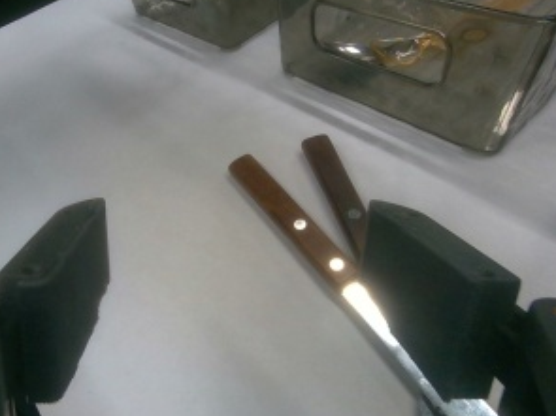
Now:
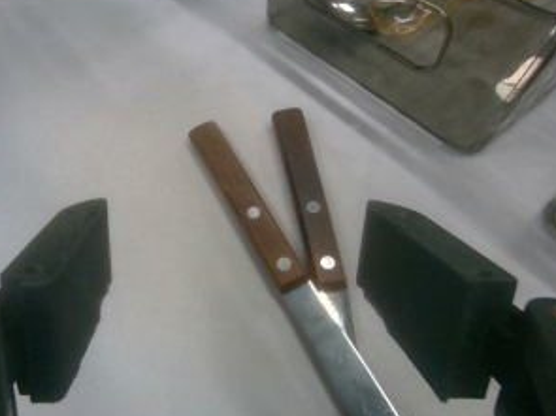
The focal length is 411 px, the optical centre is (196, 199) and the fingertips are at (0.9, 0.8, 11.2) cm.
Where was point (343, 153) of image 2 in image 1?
[372, 167]
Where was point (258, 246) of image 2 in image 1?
[308, 252]
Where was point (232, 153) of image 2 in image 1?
[271, 178]
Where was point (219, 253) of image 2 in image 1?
[271, 265]
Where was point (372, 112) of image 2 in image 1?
[391, 131]
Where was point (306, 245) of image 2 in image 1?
[353, 247]
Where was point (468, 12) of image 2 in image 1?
[462, 32]
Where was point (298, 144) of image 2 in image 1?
[330, 163]
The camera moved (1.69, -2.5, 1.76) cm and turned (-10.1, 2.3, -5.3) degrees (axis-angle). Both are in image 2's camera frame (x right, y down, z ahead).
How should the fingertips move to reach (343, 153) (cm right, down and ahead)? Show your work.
Match in image 1: (372, 167)
Lens distortion: small
Corrected for the turn = (372, 167) rotated by (10.1, -2.3, 5.3) degrees = (363, 110)
Parallax in y = 110 - 153 = -43 px
Pixels from centre = 110 - 199 = -89 px
Depth = (focal length * move down - pixels from centre * move ahead) / parallax = (411 * (-2.5) - (-89) * 1.76) / (-43) = (-1027.5 - (-156.64)) / (-43) = -870.86 / (-43) = 20.3 cm
Right of the camera = (x - centre x) * depth / focal length = (343 - 196) * 20.3 / 411 = 7.3 cm
Down from the camera = (y - centre y) * depth / focal length = (153 - 199) * 20.3 / 411 = -2.3 cm
Offset = (right, down, depth) - fingertips = (7.3, -2.3, 20.3) - (0.9, 0.8, 11.2) = (6.4, -3.1, 9.1) cm
Would closing now pinch that exact spot? no
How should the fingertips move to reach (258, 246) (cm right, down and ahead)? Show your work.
Match in image 1: (308, 252)
Lens distortion: small
Corrected for the turn = (308, 252) rotated by (10.1, -2.3, 5.3) degrees = (288, 188)
Parallax in y = 188 - 246 = -58 px
Pixels from centre = 188 - 199 = -11 px
Depth = (focal length * move down - pixels from centre * move ahead) / parallax = (411 * (-2.5) - (-11) * 1.76) / (-58) = (-1027.5 - (-19.36)) / (-58) = -1008.14 / (-58) = 17.4 cm
Right of the camera = (x - centre x) * depth / focal length = (258 - 196) * 17.4 / 411 = 2.6 cm
Down from the camera = (y - centre y) * depth / focal length = (246 - 199) * 17.4 / 411 = 2.0 cm
Offset = (right, down, depth) - fingertips = (2.6, 2.0, 17.4) - (0.9, 0.8, 11.2) = (1.7, 1.2, 6.2) cm
Would closing now pinch that exact spot? no
